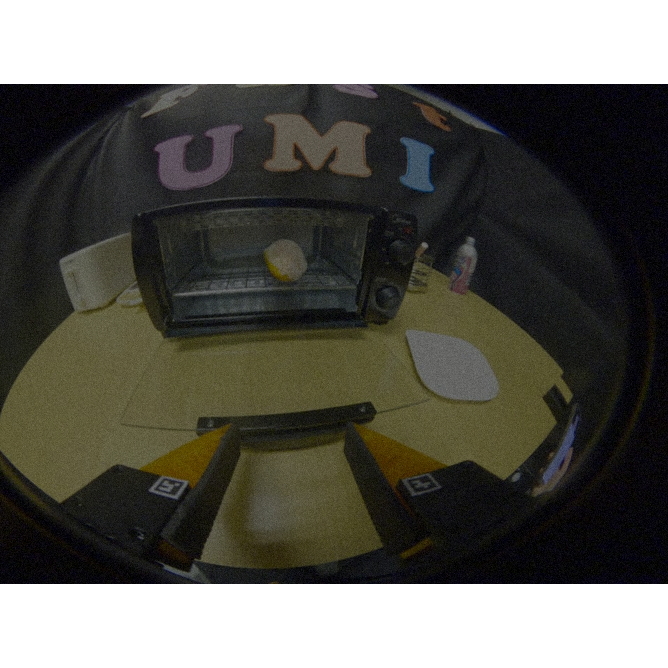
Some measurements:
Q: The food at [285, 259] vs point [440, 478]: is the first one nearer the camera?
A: nope
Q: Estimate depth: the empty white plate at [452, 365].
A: about 28.3 centimetres
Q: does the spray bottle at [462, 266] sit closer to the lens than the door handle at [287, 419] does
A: nope
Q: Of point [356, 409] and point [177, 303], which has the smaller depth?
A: point [356, 409]
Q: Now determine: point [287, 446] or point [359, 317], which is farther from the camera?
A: point [359, 317]
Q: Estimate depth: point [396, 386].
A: about 24.2 centimetres
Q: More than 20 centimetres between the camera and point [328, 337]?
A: yep
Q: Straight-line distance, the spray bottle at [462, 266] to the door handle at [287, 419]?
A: about 63.5 centimetres
